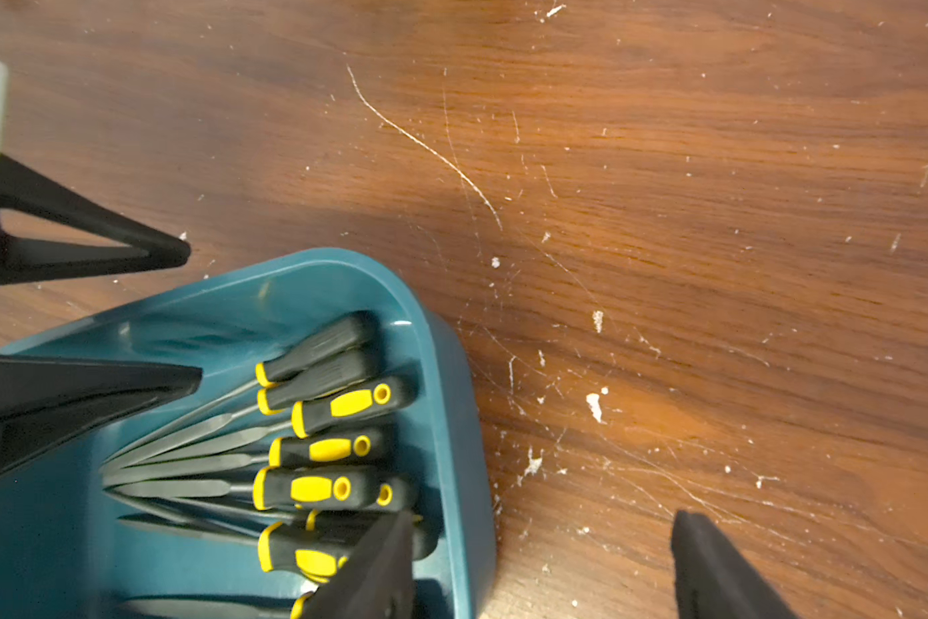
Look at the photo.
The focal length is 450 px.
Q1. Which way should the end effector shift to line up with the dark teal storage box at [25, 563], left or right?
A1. From what I can see, left.

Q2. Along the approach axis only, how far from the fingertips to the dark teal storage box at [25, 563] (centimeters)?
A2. 7.8 centimeters.

